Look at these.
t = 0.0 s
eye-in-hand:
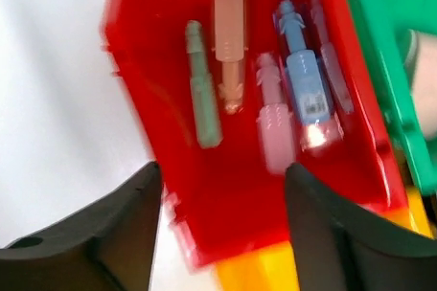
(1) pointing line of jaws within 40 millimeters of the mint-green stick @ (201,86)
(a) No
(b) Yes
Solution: (a)
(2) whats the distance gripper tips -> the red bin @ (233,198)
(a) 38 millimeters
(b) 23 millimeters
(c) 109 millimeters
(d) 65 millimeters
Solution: (c)
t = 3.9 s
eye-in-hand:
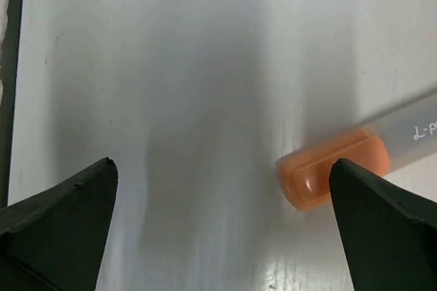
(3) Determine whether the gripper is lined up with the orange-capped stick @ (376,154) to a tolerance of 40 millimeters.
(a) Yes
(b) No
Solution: (b)
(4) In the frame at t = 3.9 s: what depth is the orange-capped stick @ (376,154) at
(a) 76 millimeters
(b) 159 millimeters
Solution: (b)
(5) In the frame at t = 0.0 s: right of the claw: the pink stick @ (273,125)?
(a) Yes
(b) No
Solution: (a)
